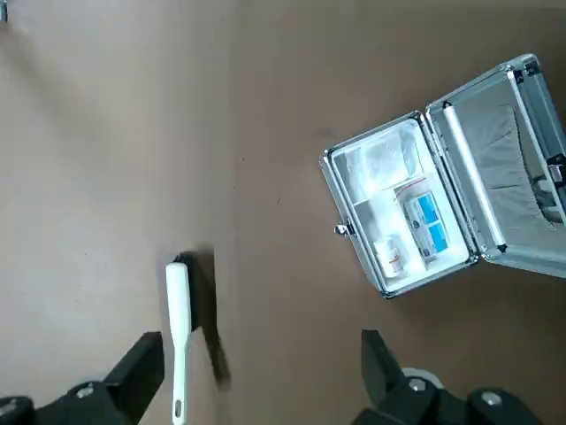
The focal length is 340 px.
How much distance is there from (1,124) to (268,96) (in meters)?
0.503

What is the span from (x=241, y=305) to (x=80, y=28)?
592 millimetres

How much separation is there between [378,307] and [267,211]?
0.278 meters

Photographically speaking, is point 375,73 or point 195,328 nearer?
point 375,73

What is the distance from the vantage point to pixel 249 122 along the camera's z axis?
626mm

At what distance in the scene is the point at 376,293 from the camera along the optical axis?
2.110ft

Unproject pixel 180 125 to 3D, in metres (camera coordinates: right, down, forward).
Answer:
(-0.190, -0.163, 0.630)

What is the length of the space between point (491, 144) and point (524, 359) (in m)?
0.459

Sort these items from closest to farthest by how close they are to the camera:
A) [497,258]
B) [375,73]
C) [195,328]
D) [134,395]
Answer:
[134,395], [497,258], [375,73], [195,328]

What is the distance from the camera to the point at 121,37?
0.621 metres

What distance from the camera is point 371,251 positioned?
52.6 centimetres

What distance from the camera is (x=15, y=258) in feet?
2.150

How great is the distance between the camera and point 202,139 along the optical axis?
630 mm

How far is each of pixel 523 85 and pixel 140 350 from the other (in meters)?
0.415

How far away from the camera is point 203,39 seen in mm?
618

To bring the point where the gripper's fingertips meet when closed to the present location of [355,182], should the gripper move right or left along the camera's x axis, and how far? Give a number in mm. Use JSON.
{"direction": "right", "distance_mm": 119}

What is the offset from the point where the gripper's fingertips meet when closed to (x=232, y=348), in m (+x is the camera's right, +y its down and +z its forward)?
(-0.092, 0.204, 0.502)

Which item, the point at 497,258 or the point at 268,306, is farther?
the point at 268,306

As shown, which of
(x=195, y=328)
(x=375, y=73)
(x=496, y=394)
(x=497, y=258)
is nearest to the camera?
(x=496, y=394)

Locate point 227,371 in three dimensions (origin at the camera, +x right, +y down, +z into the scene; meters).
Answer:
(-0.109, 0.305, 0.661)

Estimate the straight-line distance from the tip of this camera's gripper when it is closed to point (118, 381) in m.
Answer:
0.066

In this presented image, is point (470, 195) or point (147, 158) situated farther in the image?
point (147, 158)

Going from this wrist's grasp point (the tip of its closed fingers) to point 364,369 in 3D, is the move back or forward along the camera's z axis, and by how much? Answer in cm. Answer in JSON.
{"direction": "back", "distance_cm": 2.3}

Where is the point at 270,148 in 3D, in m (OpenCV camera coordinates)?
(-0.026, -0.120, 0.629)

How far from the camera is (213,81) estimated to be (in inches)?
24.52

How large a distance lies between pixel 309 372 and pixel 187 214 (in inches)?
15.01

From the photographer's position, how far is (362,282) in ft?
2.108
